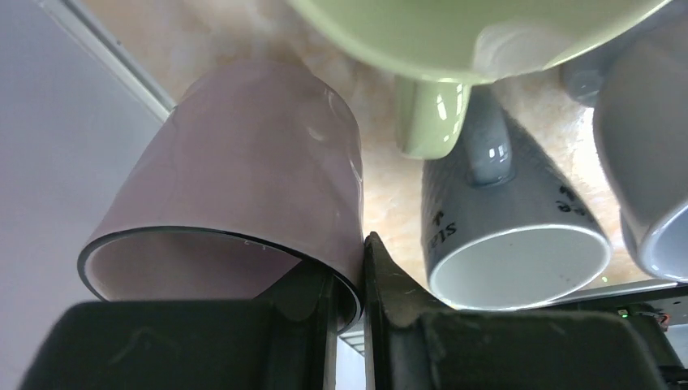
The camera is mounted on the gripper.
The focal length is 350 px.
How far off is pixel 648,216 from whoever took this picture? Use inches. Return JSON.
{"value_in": 4.2}
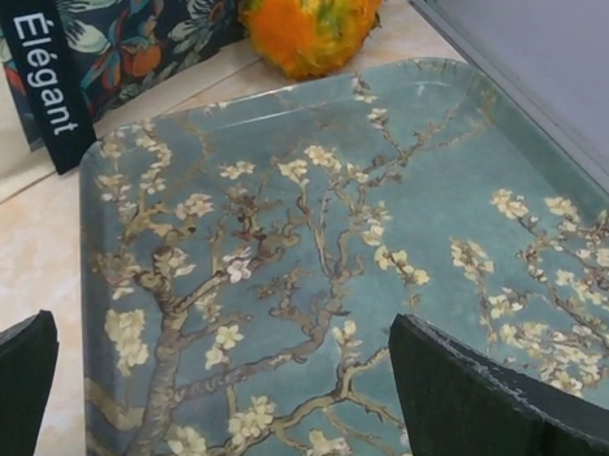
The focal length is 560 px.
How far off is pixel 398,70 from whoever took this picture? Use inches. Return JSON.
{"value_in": 18.1}
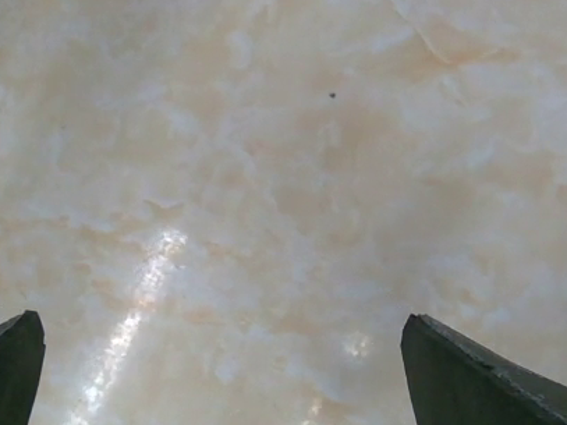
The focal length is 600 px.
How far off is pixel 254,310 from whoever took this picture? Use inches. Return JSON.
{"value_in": 13.1}
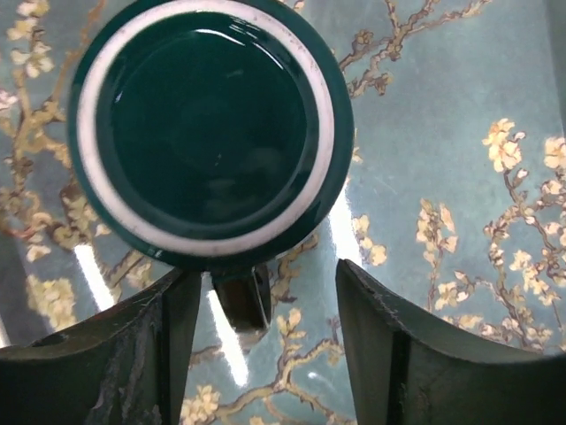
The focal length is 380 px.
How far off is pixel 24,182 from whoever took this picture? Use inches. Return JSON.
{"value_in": 7.4}
